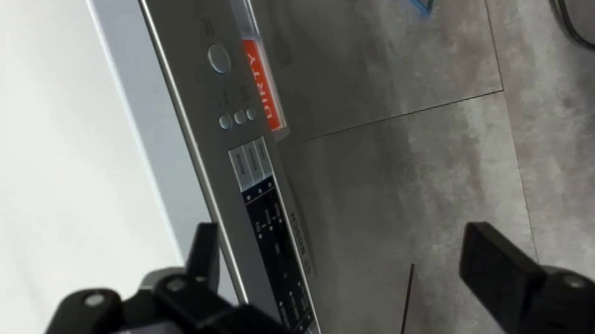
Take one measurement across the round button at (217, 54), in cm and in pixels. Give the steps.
True span ≈ 2.1 cm
Edges: (213, 44), (225, 73)
Span in pixels = √((225 - 213)² + (73 - 44)²) = 31 px
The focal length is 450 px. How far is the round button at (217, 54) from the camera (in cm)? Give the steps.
Distance from the camera = focal length × true span / span in pixels = 450 × 2.1 / 31 = 30.5 cm
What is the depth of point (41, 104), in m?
0.253
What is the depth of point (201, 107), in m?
0.282
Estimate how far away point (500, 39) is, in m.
0.894
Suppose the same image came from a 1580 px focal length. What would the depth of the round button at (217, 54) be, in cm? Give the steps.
Distance from the camera = focal length × true span / span in pixels = 1580 × 2.1 / 31 = 107.0 cm
